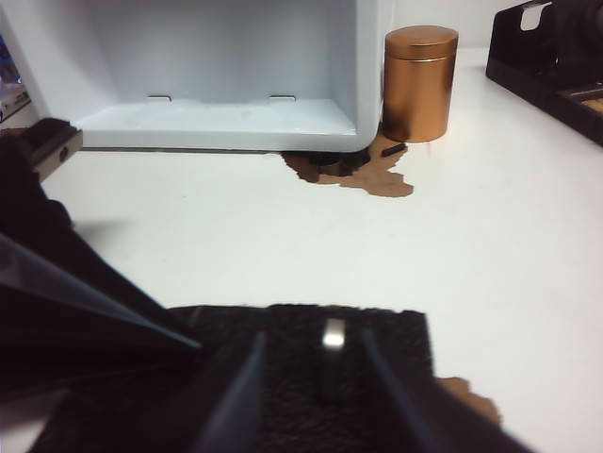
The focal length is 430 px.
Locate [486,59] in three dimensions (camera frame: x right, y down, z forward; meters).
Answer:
(0.165, -0.152, 0.396)

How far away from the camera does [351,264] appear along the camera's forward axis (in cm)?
20.3

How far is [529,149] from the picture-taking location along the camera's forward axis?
0.267 metres

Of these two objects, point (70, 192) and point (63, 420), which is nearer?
point (63, 420)

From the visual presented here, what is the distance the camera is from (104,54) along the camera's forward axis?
315mm

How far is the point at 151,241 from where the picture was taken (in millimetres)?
228

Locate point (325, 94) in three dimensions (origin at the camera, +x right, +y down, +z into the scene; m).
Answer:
(0.013, -0.093, 0.304)

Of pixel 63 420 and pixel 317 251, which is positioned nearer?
pixel 63 420

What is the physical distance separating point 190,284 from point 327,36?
6.99 inches

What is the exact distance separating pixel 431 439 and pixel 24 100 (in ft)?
1.625

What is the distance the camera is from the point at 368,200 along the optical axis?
24.0cm

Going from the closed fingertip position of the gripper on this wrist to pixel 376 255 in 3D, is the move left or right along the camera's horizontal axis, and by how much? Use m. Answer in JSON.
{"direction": "right", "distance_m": 0.042}

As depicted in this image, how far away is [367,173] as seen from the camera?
0.262 meters

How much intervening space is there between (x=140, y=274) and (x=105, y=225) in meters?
0.053

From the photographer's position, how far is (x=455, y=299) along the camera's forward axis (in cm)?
18.2

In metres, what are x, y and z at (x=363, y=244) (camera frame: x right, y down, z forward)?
(0.028, 0.010, 0.212)

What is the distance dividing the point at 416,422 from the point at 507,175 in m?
0.212

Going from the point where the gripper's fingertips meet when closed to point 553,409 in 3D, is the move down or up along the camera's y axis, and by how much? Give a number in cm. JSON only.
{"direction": "down", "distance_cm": 2.4}

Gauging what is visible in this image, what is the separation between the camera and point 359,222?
0.740 ft

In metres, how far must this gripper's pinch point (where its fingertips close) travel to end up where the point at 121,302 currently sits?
0.041

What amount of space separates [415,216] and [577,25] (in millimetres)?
180

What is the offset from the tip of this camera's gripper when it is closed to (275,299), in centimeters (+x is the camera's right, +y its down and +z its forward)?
(-0.5, -0.4, 9.4)

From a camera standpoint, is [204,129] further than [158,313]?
Yes

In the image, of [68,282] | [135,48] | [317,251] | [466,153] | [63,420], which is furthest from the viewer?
[135,48]

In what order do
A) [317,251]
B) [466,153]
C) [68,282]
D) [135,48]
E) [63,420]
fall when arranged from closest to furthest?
1. [68,282]
2. [63,420]
3. [317,251]
4. [466,153]
5. [135,48]

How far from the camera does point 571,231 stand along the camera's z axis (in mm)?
207

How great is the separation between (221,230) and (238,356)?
0.487ft
